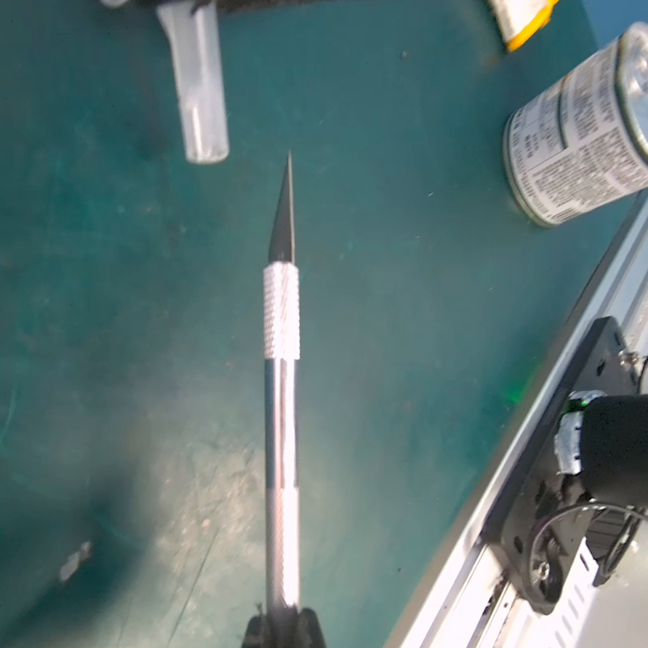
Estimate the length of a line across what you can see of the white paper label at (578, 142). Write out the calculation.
True size ≈ 6.7 cm
Edge pixels: (554, 85), (603, 203)
Apparent size = √((603 − 554)² + (203 − 85)²) = 128 px
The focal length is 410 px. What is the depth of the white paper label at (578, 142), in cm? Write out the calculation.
Depth = focal length × true size / apparent size = 410 × 6.7 / 128 = 21.5 cm
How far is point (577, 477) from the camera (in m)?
0.245
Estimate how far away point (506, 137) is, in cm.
24.9
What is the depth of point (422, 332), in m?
0.205
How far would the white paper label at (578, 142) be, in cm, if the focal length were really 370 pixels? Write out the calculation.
Depth = focal length × true size / apparent size = 370 × 6.7 / 128 = 19.4 cm
